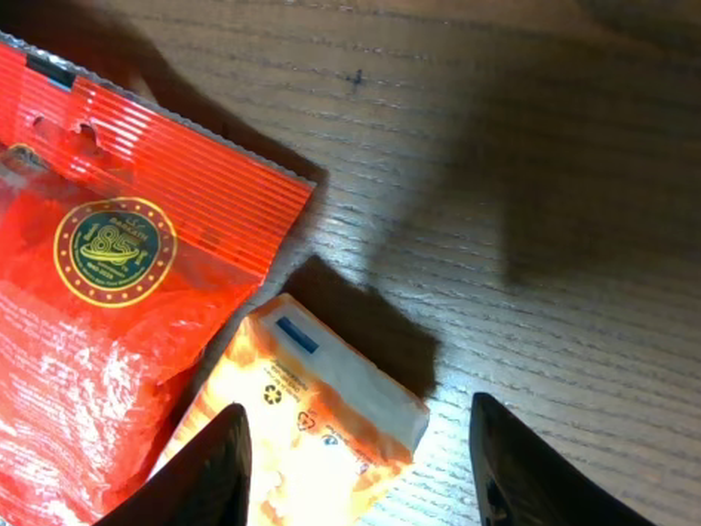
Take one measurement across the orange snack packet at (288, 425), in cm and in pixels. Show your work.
Real span: about 5.0 cm
Edges: (211, 375), (387, 490)
Span in the image = sqrt((387 - 211)^2 + (490 - 375)^2) = 210 px
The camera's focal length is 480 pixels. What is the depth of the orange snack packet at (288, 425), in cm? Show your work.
Depth = focal length * real span / span in the image = 480 * 5.0 / 210 = 11.4 cm
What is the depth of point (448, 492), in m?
0.140
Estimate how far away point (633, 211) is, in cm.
10.6
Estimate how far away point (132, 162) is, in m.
0.120
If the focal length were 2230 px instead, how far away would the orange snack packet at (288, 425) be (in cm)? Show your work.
Depth = focal length * real span / span in the image = 2230 * 5.0 / 210 = 53.1 cm
